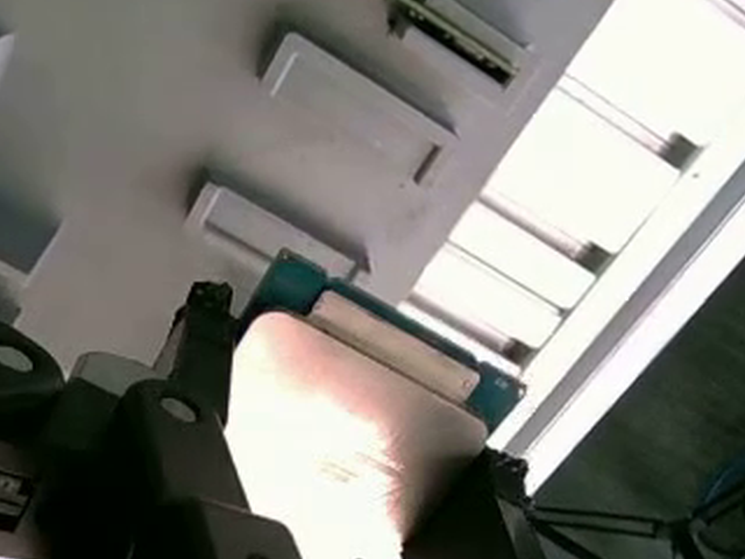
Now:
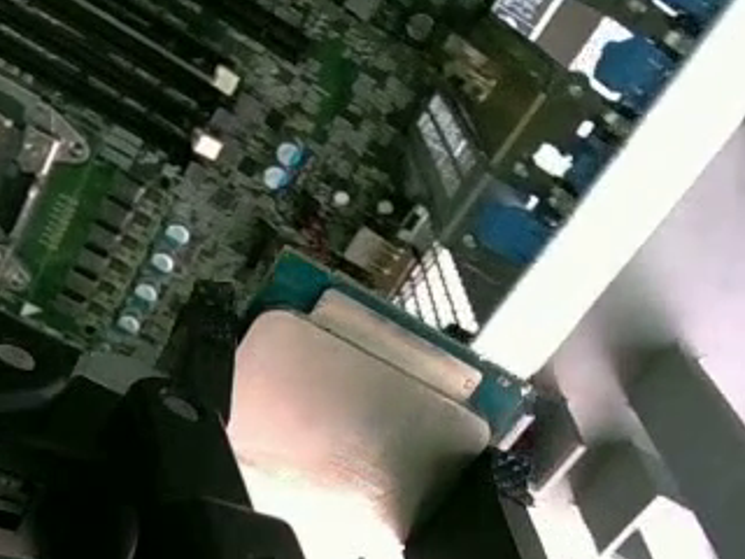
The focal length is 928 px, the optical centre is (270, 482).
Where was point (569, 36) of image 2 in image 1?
out of view
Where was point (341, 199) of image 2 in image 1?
out of view
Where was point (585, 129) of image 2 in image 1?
out of view
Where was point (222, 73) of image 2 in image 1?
out of view
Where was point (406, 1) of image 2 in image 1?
out of view
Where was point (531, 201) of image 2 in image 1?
out of view
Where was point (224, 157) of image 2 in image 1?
out of view
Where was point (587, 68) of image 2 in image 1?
out of view
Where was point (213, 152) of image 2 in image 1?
out of view
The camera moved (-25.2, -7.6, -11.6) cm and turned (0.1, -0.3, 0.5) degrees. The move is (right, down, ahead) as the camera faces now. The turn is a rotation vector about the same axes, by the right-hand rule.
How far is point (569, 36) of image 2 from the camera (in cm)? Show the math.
In image 1: out of view, so can't triangulate
Depth by eye: about 30.4 cm
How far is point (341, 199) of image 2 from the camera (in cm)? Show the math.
In image 1: out of view, so can't triangulate
Depth by eye: about 32.0 cm
